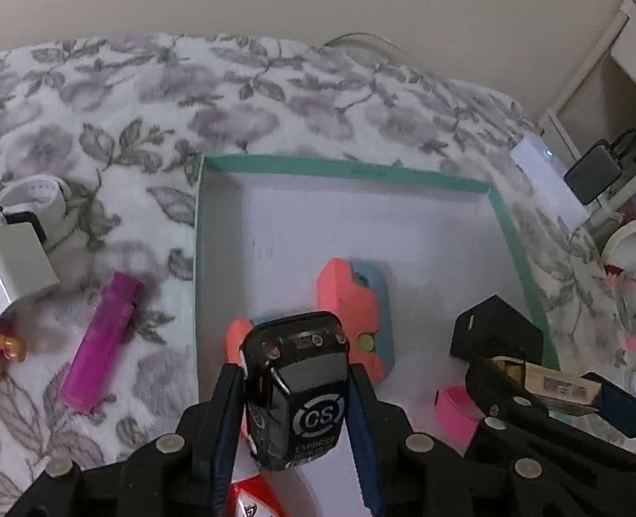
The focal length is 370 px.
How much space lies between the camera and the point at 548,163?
1.137 feet

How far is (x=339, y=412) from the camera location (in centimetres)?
10.5

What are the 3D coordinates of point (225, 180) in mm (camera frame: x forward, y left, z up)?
(234, 60, 52)

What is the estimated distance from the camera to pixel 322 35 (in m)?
0.400

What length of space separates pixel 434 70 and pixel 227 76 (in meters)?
0.303

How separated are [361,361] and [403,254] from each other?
0.096 meters

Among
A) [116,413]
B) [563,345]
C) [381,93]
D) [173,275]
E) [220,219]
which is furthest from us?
[381,93]

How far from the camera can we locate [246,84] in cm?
30.9

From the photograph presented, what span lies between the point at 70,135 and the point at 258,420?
266mm

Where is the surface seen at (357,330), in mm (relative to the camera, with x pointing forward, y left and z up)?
(195, -21, -38)

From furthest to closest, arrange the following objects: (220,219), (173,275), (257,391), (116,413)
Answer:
(220,219) → (173,275) → (116,413) → (257,391)

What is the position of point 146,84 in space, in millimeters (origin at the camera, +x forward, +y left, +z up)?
(281, 150, 160)

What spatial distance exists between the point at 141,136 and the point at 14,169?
109 mm

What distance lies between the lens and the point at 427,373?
21.6cm

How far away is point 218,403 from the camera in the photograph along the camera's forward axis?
0.089 meters

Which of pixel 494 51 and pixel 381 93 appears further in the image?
pixel 494 51

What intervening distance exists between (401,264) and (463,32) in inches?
14.58

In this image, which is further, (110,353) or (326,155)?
(326,155)

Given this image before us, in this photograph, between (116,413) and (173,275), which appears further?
(173,275)

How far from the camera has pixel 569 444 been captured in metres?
0.087

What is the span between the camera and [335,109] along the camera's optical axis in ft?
1.053

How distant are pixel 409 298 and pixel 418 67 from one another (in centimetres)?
36.7

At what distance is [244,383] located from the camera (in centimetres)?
10.7
